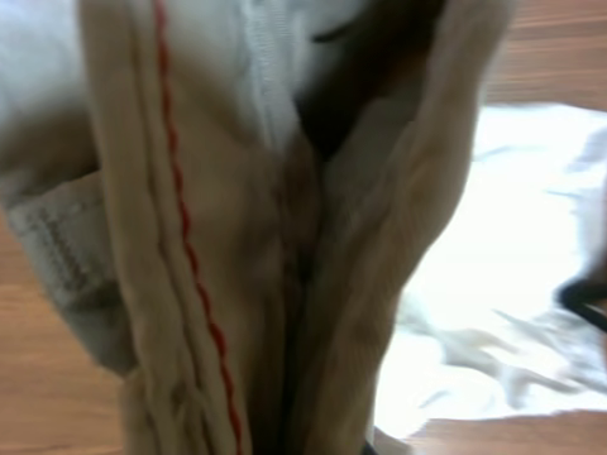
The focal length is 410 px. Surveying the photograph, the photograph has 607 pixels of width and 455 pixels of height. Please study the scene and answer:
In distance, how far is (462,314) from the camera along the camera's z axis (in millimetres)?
370

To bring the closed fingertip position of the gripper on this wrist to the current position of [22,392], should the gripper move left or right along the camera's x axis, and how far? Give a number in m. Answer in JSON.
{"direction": "left", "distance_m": 0.277}

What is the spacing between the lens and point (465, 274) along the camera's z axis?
366 mm

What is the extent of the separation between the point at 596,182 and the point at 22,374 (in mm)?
559

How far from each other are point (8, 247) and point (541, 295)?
49.6cm

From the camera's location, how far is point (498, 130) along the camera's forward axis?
0.358 meters

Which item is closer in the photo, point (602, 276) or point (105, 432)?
point (602, 276)

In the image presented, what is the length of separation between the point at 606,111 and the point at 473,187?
0.391 ft

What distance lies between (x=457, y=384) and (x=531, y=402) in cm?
6.5

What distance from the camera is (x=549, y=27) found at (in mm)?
351

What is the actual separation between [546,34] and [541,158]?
0.329 feet

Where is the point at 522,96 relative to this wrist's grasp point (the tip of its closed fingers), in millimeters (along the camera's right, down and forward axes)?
(191, -142, 261)

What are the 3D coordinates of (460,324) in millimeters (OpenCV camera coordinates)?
(136, 84, 371)

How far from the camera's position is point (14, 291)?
38.4cm

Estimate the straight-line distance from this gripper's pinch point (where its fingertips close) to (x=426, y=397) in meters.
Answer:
0.326

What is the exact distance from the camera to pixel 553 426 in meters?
0.376

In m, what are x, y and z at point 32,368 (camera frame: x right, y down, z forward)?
(-0.274, 0.143, 0.389)

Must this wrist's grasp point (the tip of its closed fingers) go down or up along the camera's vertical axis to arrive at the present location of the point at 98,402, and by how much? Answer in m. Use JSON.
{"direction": "down", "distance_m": 0.141}

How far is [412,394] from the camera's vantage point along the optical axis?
37.5 cm

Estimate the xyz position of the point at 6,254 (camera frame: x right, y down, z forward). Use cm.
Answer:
(-29.5, 2.7, 38.1)

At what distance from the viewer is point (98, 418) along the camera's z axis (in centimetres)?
39.0

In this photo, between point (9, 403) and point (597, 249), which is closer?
point (597, 249)

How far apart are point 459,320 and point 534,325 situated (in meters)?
0.062

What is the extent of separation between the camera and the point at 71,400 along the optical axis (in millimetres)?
390
